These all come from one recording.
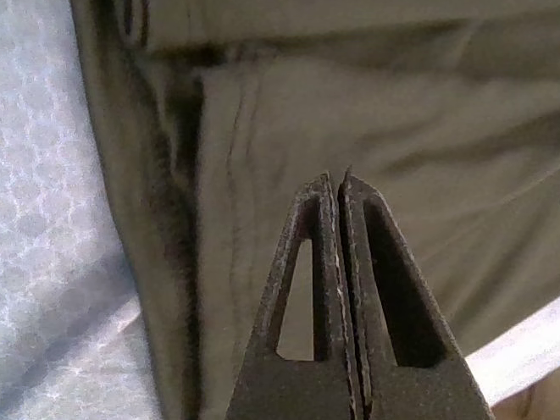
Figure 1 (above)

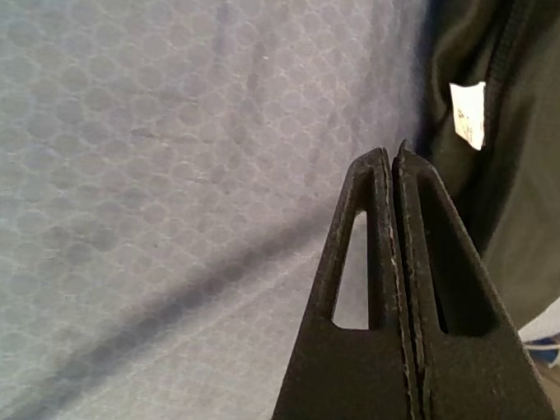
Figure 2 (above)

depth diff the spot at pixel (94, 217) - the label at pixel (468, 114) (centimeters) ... -3.5
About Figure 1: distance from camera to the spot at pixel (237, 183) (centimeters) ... 15.9
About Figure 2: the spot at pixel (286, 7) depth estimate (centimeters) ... 17.4
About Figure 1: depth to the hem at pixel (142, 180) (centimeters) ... 15.1
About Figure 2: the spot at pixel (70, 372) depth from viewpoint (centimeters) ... 18.4
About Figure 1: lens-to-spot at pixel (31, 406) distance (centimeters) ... 14.6
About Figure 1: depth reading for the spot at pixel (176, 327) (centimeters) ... 16.2
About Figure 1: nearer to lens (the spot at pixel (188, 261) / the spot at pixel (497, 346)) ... spot at pixel (188, 261)
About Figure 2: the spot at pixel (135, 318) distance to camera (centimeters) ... 18.8
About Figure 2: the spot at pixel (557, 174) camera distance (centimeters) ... 24.2
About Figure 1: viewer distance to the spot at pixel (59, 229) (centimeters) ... 14.0
